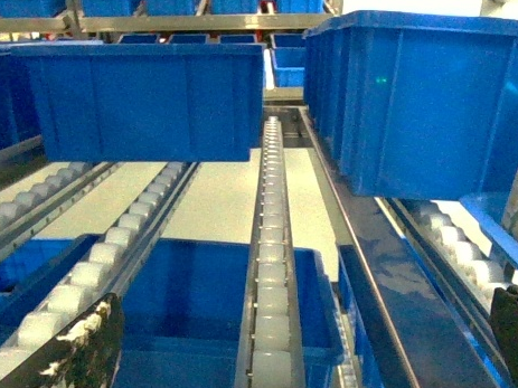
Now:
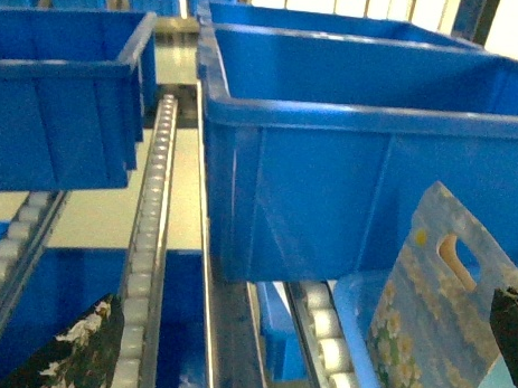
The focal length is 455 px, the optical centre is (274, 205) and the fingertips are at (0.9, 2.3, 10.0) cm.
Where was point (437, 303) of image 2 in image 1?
out of view
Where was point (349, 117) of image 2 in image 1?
[475, 22]
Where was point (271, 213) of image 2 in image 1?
[401, 124]
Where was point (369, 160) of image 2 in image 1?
[493, 67]
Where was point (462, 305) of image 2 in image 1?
out of view
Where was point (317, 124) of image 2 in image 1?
[445, 28]
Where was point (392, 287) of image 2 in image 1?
out of view
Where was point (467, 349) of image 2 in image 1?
out of view
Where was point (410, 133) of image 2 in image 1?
out of view
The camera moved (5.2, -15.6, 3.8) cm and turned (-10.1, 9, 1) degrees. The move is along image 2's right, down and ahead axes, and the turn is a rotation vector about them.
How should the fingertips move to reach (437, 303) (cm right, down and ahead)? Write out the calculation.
Match in image 1: out of view, so can't triangulate
Depth by eye: about 27.6 cm
Right of the camera = (x - centre x) * depth / focal length = (437 - 274) * 27.6 / 455 = 9.9 cm
Down from the camera = (y - centre y) * depth / focal length = (303 - 205) * 27.6 / 455 = 5.9 cm
Offset = (right, down, depth) - fingertips = (9.9, 5.9, 27.6) - (0.9, 2.3, 10.0) = (9.0, 3.6, 17.6) cm
Between the fingers? no
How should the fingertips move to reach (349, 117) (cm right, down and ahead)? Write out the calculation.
Match in image 1: (475, 22)
Lens distortion: small
With the camera's turn undone = (475, 22) rotated by (10.1, -9, -1) degrees = (404, -69)
Shift in y = -69 - 117 = -186 px
Pixels from centre = -69 - 205 = -274 px
Depth = (focal length * move down - pixels from centre * move ahead) / shift = (455 * (-15.6) - (-274) * 3.8) / (-186) = (-7098 - (-1041.2)) / (-186) = -6056.8 / (-186) = 32.6 cm
Right of the camera = (x - centre x) * depth / focal length = (349 - 274) * 32.6 / 455 = 5.4 cm
Down from the camera = (y - centre y) * depth / focal length = (117 - 205) * 32.6 / 455 = -6.3 cm
Offset = (right, down, depth) - fingertips = (5.4, -6.3, 32.6) - (0.9, 2.3, 10.0) = (4.5, -8.6, 22.6) cm
Between the fingers? no
